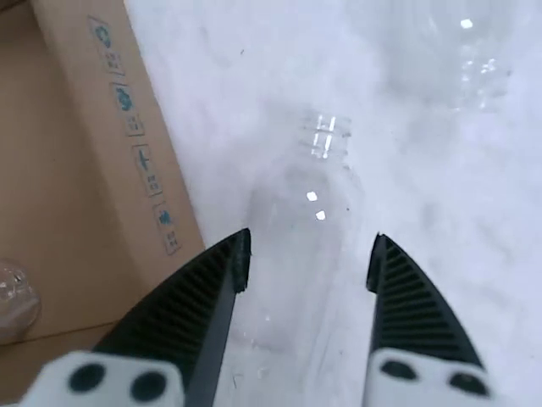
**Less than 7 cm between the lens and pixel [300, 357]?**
No.

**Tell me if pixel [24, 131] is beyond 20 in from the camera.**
No.

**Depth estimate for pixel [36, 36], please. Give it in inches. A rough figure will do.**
Approx. 7 in.

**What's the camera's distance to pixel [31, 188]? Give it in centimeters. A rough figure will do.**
Approx. 19 cm.

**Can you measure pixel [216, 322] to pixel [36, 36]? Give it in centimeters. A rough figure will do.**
Approx. 16 cm.

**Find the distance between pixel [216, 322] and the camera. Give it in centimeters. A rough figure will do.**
Approx. 10 cm.

